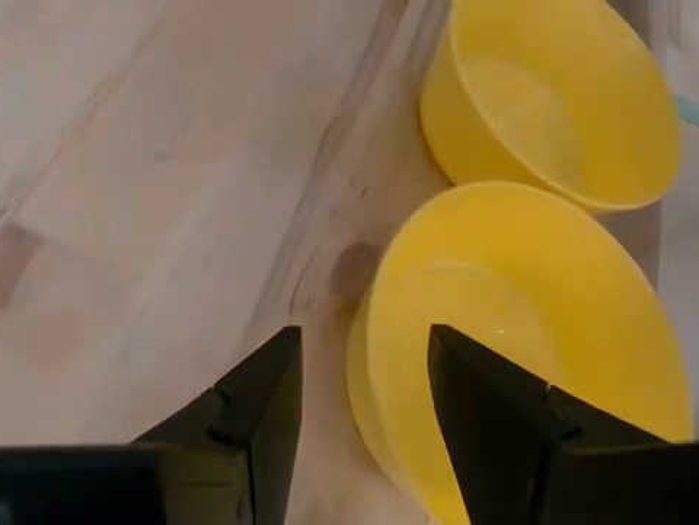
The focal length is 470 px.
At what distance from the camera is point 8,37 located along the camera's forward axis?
165mm

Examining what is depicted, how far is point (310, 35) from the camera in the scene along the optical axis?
22.0cm

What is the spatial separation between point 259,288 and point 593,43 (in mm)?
204

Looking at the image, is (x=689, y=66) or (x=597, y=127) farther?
(x=689, y=66)

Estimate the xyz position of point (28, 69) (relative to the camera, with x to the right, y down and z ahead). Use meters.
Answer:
(-0.115, -0.069, 0.163)

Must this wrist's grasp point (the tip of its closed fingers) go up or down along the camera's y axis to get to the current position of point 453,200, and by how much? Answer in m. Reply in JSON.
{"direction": "up", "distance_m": 0.039}

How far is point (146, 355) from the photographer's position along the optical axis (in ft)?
0.481

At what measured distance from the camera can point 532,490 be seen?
2.52 inches

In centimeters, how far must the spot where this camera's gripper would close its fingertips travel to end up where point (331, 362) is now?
6.3

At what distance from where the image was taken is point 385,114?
21.9 cm

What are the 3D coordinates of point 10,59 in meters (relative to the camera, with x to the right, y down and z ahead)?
(-0.121, -0.073, 0.162)

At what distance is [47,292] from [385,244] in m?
0.121

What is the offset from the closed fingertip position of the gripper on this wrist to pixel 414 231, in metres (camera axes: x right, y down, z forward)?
(0.014, -0.029, 0.040)

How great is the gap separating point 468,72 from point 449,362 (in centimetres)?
19.0

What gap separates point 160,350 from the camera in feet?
0.487

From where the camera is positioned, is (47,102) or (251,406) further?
(47,102)

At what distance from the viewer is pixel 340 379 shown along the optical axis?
16.8 cm

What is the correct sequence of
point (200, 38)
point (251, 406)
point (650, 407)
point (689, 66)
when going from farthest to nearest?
point (689, 66) → point (200, 38) → point (650, 407) → point (251, 406)

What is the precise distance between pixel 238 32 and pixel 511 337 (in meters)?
0.173

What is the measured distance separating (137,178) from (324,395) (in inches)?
3.96

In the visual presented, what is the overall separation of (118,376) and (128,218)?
53 millimetres

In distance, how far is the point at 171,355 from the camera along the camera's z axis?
0.490ft

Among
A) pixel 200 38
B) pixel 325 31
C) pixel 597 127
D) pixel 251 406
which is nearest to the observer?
pixel 251 406

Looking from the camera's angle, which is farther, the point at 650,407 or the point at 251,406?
the point at 650,407

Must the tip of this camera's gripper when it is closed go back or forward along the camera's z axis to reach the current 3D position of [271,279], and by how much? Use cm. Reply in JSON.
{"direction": "forward", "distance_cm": 6.2}

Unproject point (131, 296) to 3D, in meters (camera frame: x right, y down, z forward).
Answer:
(-0.071, 0.011, 0.151)

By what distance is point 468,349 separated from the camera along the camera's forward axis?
91mm
